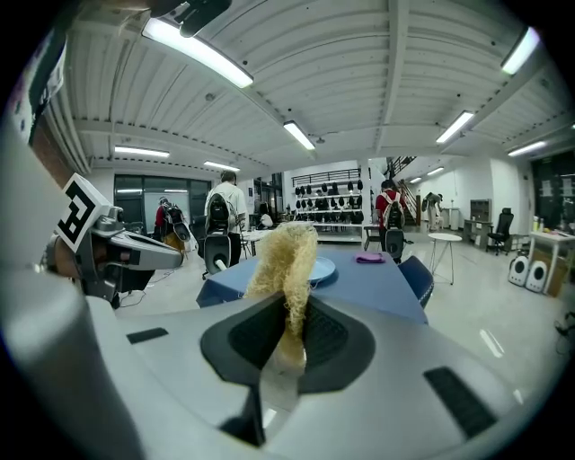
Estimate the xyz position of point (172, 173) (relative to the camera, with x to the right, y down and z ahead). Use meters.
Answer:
(-4.081, -1.775, 3.572)

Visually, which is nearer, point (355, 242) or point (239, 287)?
point (239, 287)

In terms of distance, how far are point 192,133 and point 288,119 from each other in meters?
1.99

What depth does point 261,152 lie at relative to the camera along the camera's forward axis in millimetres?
3585

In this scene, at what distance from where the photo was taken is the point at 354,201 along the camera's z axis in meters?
3.38

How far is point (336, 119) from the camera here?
215.9cm

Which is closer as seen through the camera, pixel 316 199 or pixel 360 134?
pixel 360 134

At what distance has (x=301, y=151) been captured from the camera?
3763 millimetres

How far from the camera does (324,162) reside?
4.05 m

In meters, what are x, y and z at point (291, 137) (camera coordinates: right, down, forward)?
(-0.020, -2.112, 2.886)

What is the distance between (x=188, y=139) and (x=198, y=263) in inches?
108.93

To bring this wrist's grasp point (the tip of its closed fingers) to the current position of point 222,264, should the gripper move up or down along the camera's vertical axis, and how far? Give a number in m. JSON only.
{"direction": "down", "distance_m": 0.203}

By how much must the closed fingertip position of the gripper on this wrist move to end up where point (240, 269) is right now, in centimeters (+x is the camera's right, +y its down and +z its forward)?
(-25.5, 16.6, 53.4)

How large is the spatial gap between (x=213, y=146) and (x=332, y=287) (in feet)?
12.73

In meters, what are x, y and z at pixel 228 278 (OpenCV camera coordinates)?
(-0.281, 0.231, 0.543)

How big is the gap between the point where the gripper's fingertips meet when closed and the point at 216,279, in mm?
558

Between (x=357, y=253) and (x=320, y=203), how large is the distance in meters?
3.17

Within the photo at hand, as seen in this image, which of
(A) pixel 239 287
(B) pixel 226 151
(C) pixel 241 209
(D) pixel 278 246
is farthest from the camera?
(B) pixel 226 151

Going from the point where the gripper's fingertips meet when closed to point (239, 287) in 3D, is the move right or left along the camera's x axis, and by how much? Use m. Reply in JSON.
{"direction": "left", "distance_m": 0.194}

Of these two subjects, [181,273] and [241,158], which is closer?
[181,273]

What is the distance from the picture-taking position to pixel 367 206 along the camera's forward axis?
131.47 inches

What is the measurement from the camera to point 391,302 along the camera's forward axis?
31.4 cm

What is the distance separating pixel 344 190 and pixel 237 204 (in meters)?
3.06

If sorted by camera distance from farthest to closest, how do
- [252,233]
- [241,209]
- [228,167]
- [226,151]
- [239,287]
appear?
[228,167], [226,151], [252,233], [241,209], [239,287]

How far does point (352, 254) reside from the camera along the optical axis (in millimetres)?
743

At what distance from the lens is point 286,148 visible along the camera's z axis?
352.5cm

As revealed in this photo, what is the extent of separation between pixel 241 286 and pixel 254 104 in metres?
2.25
